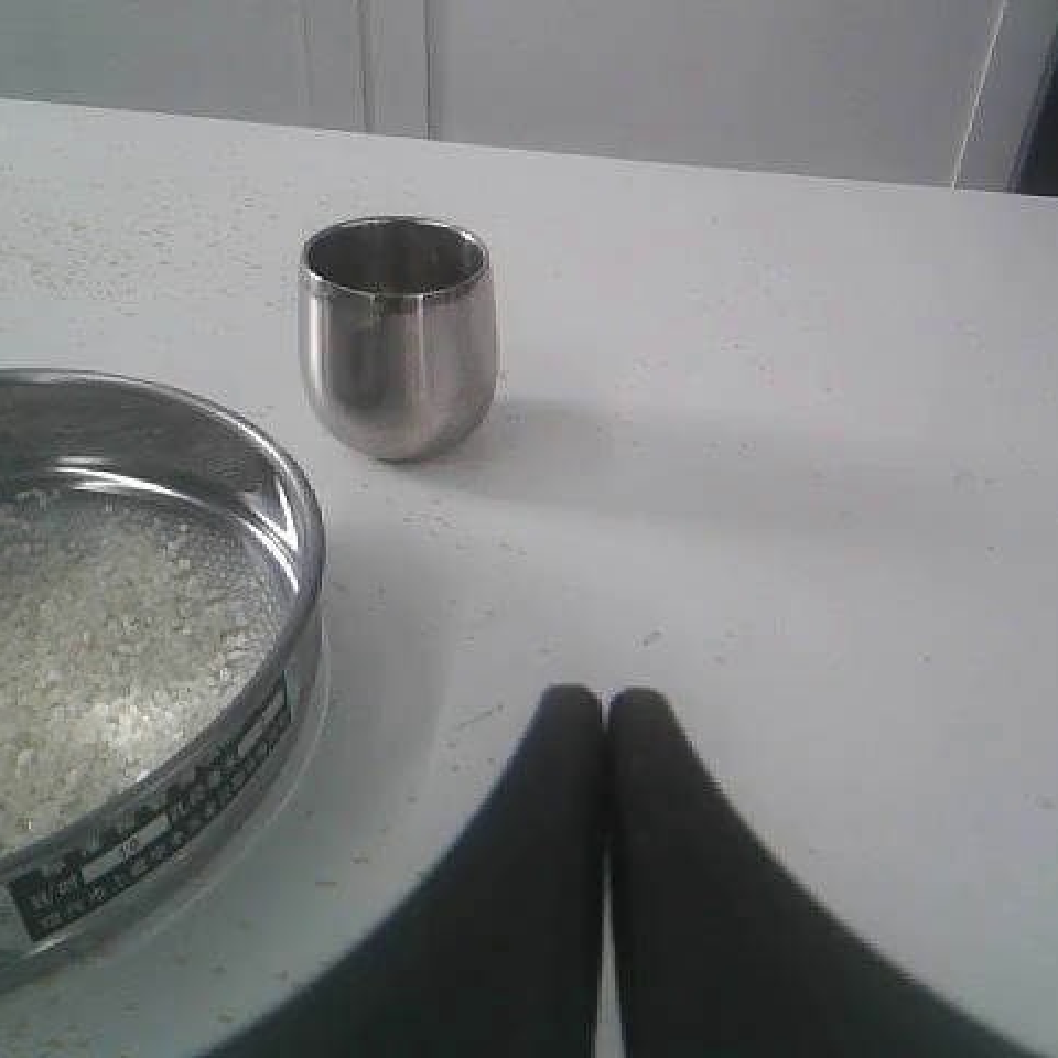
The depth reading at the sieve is 37 centimeters.
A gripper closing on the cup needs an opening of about 7 centimeters.
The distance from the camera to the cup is 37 centimeters.
